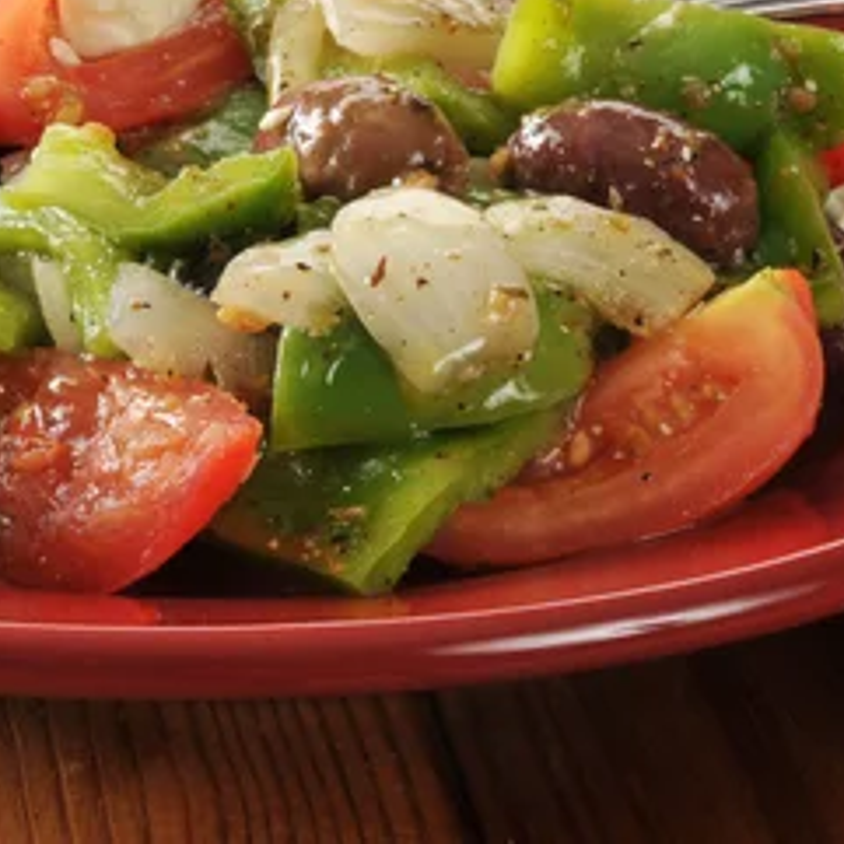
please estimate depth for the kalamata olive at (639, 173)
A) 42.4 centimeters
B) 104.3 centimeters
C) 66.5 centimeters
A)
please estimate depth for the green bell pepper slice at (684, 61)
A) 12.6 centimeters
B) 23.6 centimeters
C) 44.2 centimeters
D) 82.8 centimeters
C)
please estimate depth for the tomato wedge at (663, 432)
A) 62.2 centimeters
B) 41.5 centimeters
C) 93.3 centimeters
B)
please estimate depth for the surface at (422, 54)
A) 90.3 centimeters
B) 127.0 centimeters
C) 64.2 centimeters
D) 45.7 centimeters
D)
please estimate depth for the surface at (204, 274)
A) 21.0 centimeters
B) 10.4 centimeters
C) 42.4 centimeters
C)
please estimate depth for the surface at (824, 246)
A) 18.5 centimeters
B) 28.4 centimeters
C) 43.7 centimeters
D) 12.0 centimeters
C)
